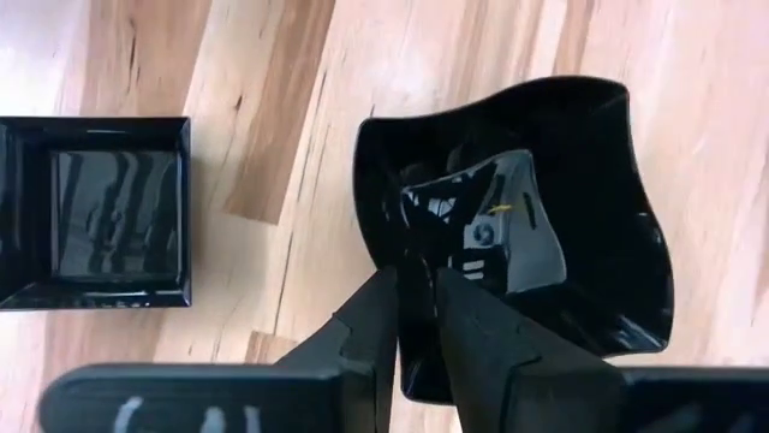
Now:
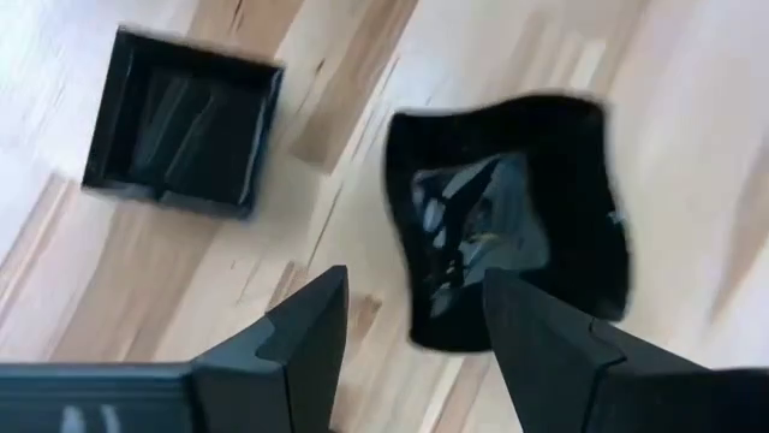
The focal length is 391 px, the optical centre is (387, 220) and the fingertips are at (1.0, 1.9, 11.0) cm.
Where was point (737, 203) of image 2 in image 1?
[761, 178]
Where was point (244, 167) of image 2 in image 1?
[174, 241]
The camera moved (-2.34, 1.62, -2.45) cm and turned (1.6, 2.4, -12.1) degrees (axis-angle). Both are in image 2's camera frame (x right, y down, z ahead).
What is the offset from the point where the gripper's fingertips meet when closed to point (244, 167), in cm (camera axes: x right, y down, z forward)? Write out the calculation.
Same point in image 1: (174, 241)
Lens distortion: small
Without the rotation = (174, 241) rotated by (-1.6, -2.4, 12.1) degrees = (151, 205)
Shift in x = 151 − 244 = -93 px
Pixels from centre = 151 − 387 = -236 px
Depth = (focal length × move right − pixels from centre × move ahead) / shift = (391 × (-2.34) − (-236) × (-2.45)) / (-93) = (-914.94 − 578.2) / (-93) = -1493.14 / (-93) = 16.1 cm
Right of the camera = (x − centre x) × depth / focal length = (244 − 387) × 16.1 / 391 = -5.9 cm
Down from the camera = (y − centre y) × depth / focal length = (167 − 220) × 16.1 / 391 = -2.2 cm
From the fingertips = (right, down, depth) − fingertips = (-5.9, -2.2, 16.1) − (1.0, 1.9, 11.0) = (-6.9, -4.1, 5.1) cm
Between the fingers? no
